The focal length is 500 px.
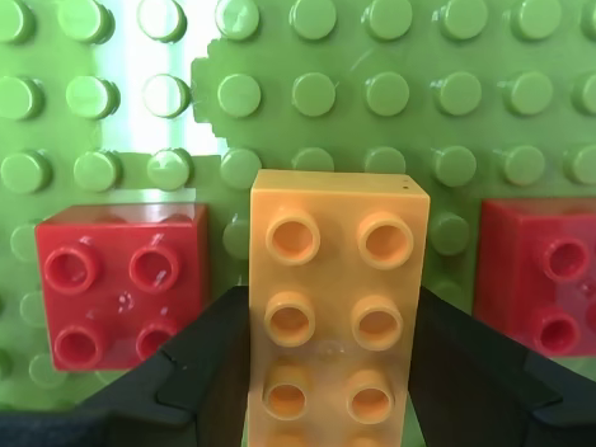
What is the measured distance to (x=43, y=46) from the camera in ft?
0.346

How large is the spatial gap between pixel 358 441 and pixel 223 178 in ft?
0.206

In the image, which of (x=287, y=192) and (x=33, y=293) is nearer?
(x=287, y=192)

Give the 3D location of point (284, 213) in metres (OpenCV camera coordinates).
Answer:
(-0.002, -0.002, 0.088)

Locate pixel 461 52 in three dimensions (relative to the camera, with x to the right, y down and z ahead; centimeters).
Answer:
(3.6, -3.7, 10.9)

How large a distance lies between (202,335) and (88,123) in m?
0.060

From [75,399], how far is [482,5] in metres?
0.134

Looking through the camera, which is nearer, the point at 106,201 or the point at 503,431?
the point at 503,431

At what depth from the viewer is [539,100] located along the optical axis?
0.364 ft

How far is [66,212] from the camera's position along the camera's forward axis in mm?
108

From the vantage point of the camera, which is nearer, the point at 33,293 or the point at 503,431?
the point at 503,431

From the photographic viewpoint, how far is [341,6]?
0.347ft

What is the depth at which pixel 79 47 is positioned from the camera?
106 millimetres

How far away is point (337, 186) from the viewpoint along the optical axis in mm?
95

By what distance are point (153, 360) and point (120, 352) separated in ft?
0.128

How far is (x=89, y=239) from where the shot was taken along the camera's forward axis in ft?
0.322

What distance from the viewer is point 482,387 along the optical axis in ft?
0.232

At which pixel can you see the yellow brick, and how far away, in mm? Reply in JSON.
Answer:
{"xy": [334, 296], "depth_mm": 94}
